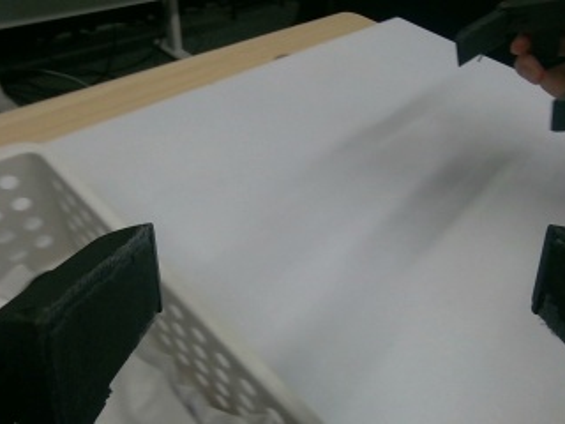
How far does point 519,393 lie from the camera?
23.1 cm

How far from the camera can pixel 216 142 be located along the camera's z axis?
14.54 inches

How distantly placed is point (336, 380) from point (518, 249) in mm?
198

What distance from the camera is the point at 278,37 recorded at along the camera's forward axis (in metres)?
0.58

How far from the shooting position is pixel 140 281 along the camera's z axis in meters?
0.08

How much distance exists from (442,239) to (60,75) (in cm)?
179.6

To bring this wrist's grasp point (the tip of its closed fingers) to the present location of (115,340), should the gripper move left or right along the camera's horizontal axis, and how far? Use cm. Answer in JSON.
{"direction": "left", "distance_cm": 4.9}

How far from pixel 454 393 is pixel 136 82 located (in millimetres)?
450

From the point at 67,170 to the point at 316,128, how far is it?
250 mm

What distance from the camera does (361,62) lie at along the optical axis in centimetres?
50.5

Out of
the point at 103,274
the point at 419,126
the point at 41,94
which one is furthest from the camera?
the point at 41,94

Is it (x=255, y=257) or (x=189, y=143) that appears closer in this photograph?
(x=255, y=257)

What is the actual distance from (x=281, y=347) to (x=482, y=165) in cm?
28.5

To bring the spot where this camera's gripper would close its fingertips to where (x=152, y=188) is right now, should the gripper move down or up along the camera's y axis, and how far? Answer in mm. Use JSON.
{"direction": "up", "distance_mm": 27}

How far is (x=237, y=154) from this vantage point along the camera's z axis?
0.36m

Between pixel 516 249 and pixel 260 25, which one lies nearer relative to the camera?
pixel 516 249

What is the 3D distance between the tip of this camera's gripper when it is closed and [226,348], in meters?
0.07

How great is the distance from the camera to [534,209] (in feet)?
1.13

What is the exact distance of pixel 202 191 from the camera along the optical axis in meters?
0.33

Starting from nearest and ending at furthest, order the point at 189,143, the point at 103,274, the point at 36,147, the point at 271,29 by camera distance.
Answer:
the point at 103,274, the point at 36,147, the point at 189,143, the point at 271,29

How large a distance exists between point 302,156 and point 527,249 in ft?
0.70

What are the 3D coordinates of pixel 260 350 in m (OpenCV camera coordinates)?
(-0.013, 0.085, 0.238)

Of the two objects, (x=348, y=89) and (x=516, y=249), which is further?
(x=348, y=89)

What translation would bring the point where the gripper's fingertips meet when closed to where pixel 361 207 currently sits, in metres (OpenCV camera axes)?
(0.049, -0.011, 0.211)

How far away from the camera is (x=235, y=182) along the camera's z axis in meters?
0.33

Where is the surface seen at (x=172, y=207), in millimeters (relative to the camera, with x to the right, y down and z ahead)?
(-86, -4, 310)

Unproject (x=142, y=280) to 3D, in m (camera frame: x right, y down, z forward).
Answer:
(-0.029, 0.014, 0.082)
